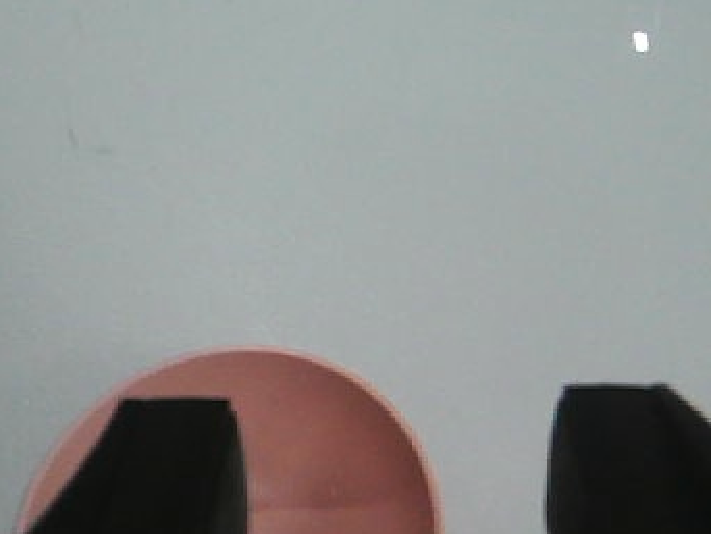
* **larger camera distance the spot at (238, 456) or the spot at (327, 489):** the spot at (327, 489)
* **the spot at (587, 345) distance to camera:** 43.7 centimeters
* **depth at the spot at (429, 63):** 55.8 centimeters
